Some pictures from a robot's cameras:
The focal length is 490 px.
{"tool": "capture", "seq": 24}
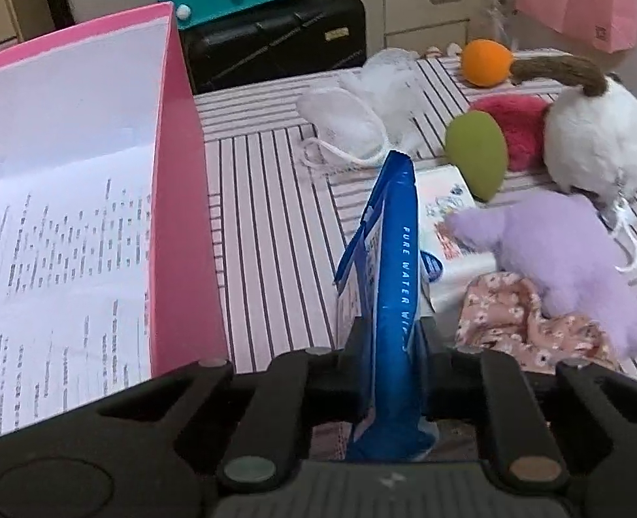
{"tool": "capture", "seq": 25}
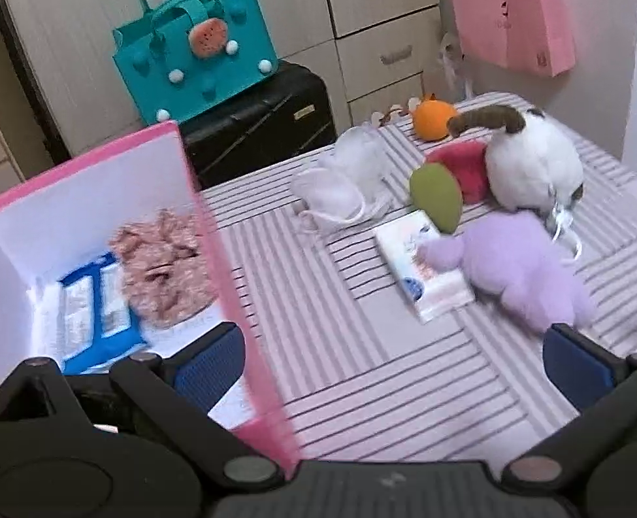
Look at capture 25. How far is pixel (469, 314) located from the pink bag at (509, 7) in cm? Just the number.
87.1
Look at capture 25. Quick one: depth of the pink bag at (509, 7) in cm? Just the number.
89.3
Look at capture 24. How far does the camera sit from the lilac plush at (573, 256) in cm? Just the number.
21.1
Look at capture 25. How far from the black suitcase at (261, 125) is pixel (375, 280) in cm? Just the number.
66.3
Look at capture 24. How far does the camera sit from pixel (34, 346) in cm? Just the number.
24.8
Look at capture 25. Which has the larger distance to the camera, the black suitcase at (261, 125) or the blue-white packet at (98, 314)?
black suitcase
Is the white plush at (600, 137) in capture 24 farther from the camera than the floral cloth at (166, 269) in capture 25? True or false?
false
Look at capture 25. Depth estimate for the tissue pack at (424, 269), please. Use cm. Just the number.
32.7
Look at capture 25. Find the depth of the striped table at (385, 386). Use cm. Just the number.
29.3
